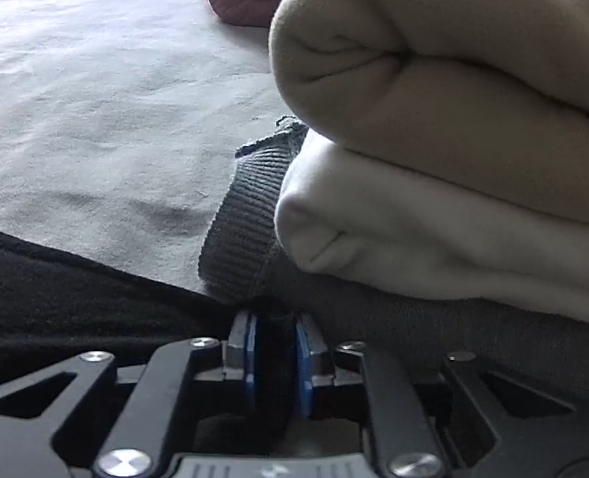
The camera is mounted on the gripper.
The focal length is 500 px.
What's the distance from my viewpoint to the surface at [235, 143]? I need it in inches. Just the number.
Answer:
11.0
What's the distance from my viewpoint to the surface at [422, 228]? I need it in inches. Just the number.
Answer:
5.5
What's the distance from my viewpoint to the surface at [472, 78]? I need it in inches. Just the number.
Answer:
4.9
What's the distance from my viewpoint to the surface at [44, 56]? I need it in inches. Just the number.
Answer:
14.4
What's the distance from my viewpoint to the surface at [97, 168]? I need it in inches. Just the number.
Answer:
9.2
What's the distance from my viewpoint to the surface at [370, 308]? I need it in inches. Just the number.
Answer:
6.3
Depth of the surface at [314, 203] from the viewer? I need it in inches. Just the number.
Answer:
5.7
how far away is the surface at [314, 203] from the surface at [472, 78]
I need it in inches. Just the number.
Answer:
2.3
